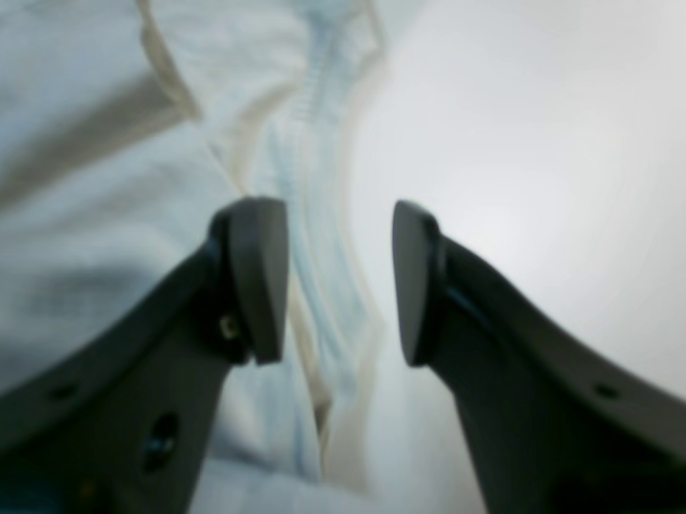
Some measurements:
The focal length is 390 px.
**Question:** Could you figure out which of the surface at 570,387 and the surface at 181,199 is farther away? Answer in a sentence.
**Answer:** Measured from the camera, the farther of the surface at 570,387 and the surface at 181,199 is the surface at 181,199.

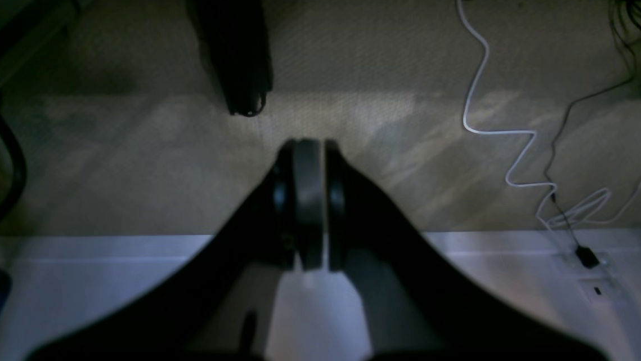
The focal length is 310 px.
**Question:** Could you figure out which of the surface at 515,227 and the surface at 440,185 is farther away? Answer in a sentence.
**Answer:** Measured from the camera, the farther of the surface at 515,227 and the surface at 440,185 is the surface at 515,227.

